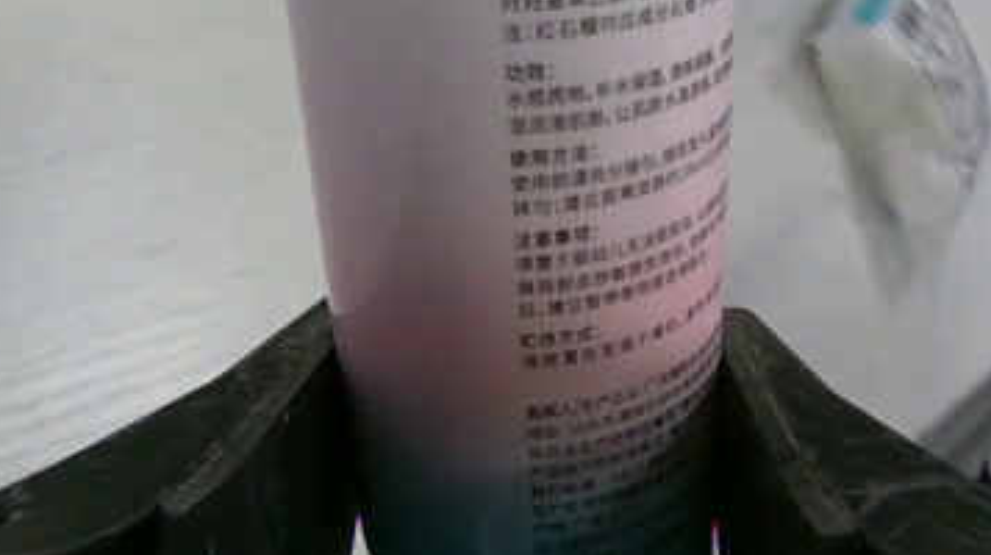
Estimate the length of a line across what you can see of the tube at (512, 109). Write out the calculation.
Real size ≈ 4.0 cm
Endpoints: (303, 109), (731, 109)
Apparent size = 731 − 303 = 428 px
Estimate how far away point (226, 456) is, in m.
0.091
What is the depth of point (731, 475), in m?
0.113
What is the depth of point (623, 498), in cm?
10.7
